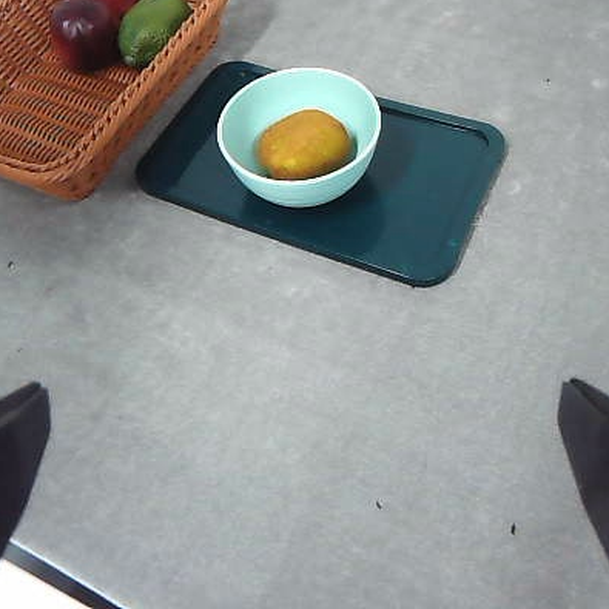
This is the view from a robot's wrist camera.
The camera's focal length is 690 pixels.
In this image, the dark rectangular plate at x=432, y=201 sits on the gripper's right.
The approach depth from the fingertips to the rounded golden-brown fruit at x=306, y=142 is about 39.5 centimetres.
Counting only the direction the gripper points, the dark rectangular plate at x=432, y=201 is ahead of the jaw tips by 39.3 centimetres.
